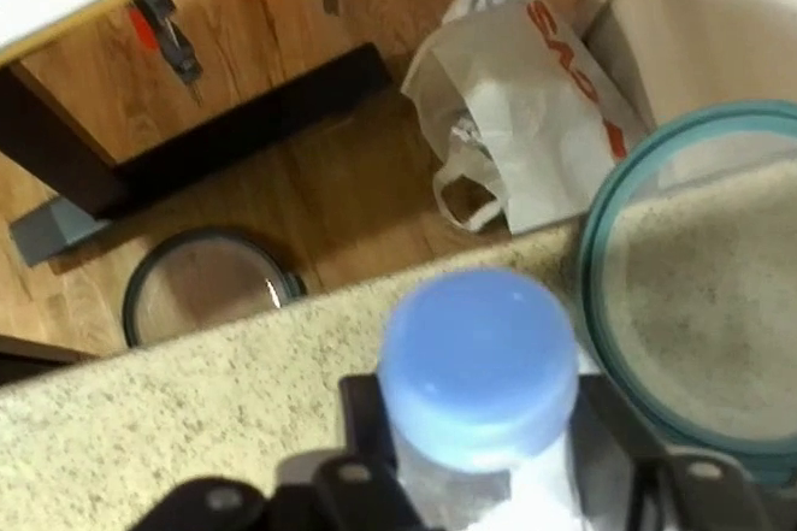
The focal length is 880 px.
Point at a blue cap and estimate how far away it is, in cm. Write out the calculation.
Location: (477, 363)
Endpoints: (478, 270), (478, 471)
Apparent span = 471 - 270 = 201 px
Actual span ≈ 3.4 cm
Depth = focal length * actual span / apparent span = 880 * 3.4 / 201 = 14.9 cm
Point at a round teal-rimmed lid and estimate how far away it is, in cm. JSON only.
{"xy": [760, 170], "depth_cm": 65.1}
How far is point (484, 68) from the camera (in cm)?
122.5
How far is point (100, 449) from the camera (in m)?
0.635
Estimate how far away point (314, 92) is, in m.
1.524
